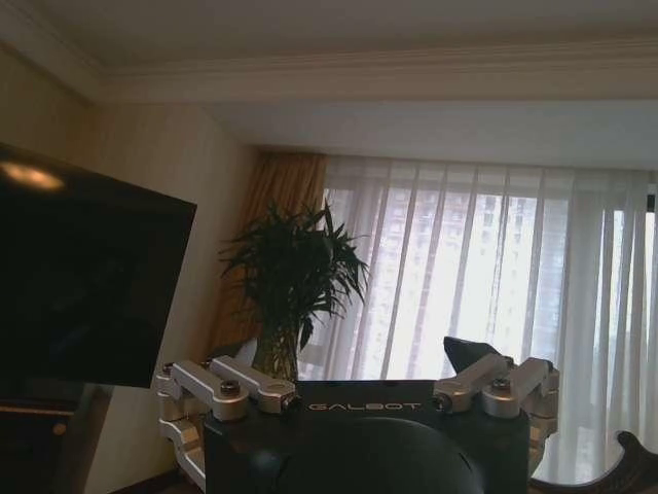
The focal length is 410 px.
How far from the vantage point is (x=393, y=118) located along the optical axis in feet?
6.747

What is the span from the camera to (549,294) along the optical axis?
227.8 centimetres

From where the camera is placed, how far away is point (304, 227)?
1910 mm

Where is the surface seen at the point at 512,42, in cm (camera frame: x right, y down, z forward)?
(76.6, -87.8, 169.6)

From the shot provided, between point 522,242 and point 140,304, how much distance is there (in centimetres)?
211.2

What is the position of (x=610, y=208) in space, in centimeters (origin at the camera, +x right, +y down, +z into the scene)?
(160.0, -24.4, 230.2)

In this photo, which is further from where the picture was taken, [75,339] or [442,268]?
[442,268]

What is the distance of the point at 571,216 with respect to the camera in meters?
2.348

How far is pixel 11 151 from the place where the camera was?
5.571ft

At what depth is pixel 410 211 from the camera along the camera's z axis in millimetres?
2635

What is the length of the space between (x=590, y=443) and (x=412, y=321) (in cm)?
107.9

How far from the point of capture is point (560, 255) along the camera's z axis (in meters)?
2.312

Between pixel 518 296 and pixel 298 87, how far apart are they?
5.483 ft

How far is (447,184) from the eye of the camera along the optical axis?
2.605 meters

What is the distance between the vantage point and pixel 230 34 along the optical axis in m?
1.968

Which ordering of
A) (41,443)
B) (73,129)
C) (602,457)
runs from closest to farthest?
1. (41,443)
2. (602,457)
3. (73,129)

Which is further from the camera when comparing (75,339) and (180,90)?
(180,90)

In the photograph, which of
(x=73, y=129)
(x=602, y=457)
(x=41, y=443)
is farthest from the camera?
(x=73, y=129)

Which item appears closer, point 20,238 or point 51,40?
point 20,238

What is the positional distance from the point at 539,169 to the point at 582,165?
248 millimetres

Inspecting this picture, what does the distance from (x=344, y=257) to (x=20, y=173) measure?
147.2cm

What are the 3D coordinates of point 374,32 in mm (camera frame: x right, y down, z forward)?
(195, -971, 1791)

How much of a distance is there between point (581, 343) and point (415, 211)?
1193mm
